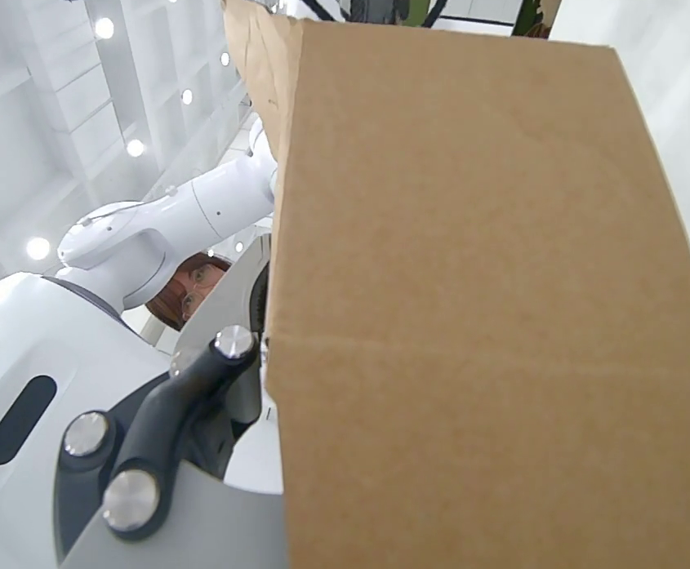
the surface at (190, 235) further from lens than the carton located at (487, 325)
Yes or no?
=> yes
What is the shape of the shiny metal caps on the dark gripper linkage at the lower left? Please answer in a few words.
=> Round, like flat discs
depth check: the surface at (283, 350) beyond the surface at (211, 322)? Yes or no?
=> no
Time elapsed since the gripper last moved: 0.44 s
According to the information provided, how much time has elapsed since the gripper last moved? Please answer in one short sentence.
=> The time elapsed since the gripper last moved is 0.44 s.
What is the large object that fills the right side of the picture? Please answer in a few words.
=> A brown cardboard box
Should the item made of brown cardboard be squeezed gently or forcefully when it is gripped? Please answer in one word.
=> Gently
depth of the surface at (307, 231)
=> 6.3 cm
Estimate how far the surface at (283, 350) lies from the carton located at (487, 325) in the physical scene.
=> 3.0 cm
